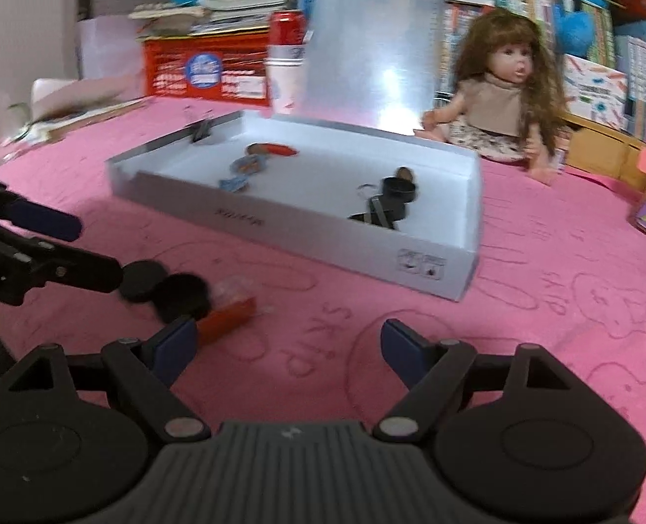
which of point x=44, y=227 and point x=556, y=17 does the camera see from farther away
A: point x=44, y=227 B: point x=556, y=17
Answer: B
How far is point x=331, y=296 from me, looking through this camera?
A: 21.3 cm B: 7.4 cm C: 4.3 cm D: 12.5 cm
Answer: A
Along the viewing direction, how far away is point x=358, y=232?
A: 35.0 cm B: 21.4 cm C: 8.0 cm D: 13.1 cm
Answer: B
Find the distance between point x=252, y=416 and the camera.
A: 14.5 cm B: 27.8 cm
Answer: A
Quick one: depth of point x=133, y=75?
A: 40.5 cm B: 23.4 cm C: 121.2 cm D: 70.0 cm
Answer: D
